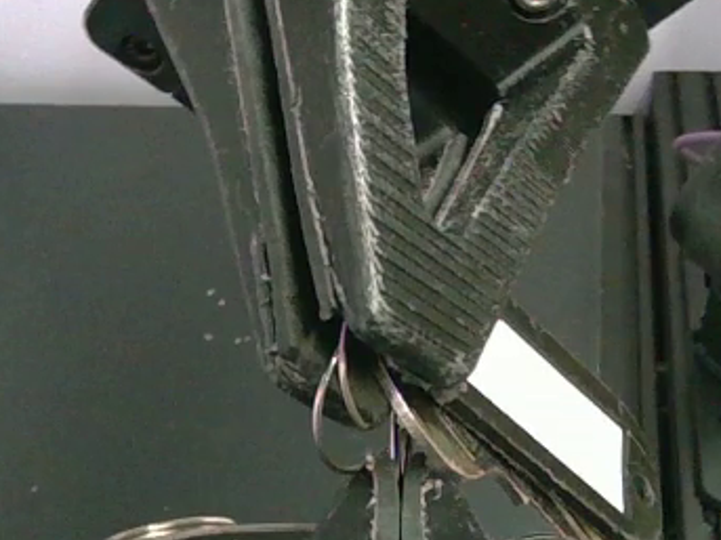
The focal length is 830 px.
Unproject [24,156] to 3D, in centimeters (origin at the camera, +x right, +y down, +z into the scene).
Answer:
(-29.2, -9.9, 72.5)

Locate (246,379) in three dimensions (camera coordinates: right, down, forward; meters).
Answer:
(-0.070, 0.067, 0.522)

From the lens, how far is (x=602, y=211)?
0.587 m

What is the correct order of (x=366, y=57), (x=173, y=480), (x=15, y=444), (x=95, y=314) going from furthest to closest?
(x=95, y=314) → (x=15, y=444) → (x=173, y=480) → (x=366, y=57)

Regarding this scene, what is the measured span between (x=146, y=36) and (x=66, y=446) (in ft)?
1.362

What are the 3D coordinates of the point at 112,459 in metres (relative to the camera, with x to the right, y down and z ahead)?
(-0.144, 0.109, 0.492)

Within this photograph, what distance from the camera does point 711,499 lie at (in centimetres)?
42.1

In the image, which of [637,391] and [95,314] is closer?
[637,391]

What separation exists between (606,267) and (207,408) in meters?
0.275

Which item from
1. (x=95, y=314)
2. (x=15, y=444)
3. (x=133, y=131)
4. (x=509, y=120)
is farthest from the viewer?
(x=133, y=131)

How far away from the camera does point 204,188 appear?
0.662m

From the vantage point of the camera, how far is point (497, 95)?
0.399 feet

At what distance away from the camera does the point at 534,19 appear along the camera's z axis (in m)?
0.114

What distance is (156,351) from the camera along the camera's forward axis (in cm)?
54.7

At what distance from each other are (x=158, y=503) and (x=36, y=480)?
0.079 metres

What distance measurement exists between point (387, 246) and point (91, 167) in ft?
2.203

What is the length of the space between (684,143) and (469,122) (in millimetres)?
533

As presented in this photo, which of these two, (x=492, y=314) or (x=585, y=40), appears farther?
(x=585, y=40)

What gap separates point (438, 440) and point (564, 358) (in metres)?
0.027

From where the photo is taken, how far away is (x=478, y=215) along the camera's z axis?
0.089m

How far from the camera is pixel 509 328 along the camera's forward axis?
0.099 metres

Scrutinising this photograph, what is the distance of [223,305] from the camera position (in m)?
0.569

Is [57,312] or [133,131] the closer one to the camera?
[57,312]
